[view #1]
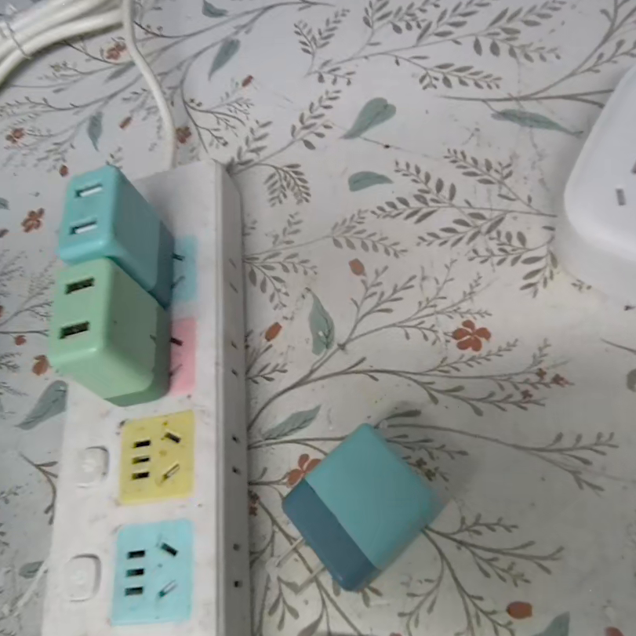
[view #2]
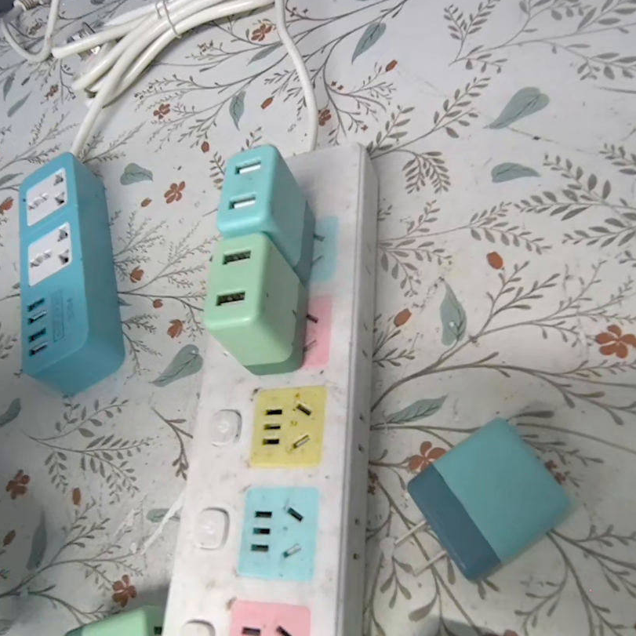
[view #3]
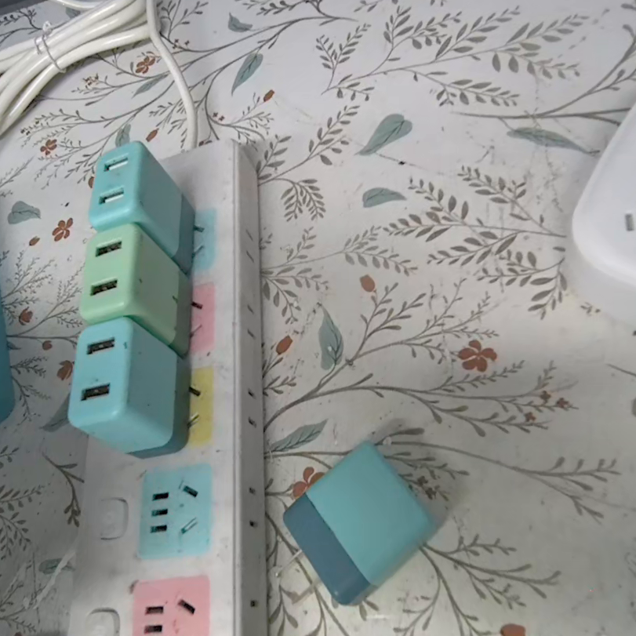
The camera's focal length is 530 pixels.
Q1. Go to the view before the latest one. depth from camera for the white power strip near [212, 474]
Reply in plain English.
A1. 235 mm or so.

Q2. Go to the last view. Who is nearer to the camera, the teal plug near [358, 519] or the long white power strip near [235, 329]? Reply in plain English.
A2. Looks like the teal plug.

